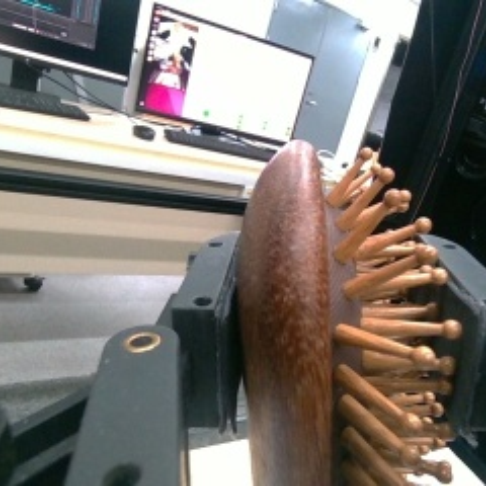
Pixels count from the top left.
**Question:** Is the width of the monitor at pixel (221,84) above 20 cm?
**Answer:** Yes

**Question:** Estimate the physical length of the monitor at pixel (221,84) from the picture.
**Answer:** 60 cm

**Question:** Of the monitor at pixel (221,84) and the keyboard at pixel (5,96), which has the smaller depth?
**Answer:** The keyboard

